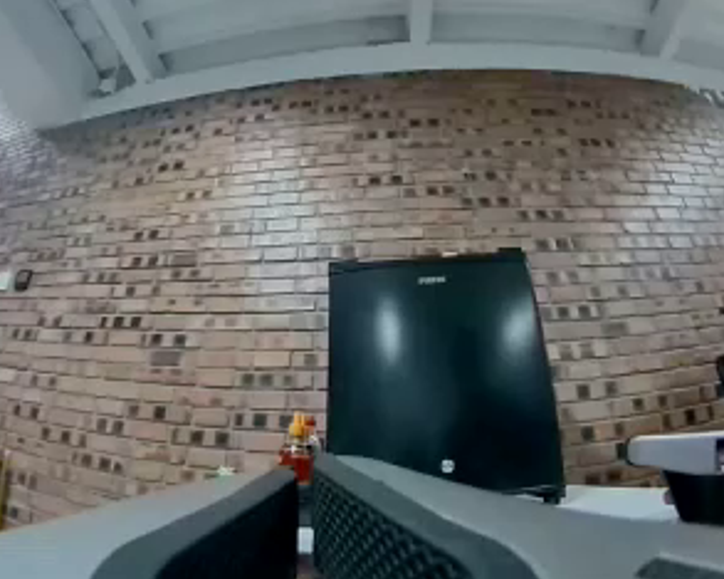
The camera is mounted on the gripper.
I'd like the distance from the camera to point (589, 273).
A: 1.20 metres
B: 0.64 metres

A: 1.20 metres

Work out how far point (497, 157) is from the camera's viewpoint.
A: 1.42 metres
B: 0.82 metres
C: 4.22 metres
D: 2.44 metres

A: 1.42 metres

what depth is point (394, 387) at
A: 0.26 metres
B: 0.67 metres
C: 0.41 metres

B: 0.67 metres

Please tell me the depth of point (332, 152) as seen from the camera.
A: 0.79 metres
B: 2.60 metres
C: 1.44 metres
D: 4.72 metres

C: 1.44 metres

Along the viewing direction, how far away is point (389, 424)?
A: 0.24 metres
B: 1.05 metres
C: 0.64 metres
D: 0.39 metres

C: 0.64 metres

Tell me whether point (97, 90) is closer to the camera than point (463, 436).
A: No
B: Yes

A: No

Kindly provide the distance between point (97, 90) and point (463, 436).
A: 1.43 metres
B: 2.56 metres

B: 2.56 metres

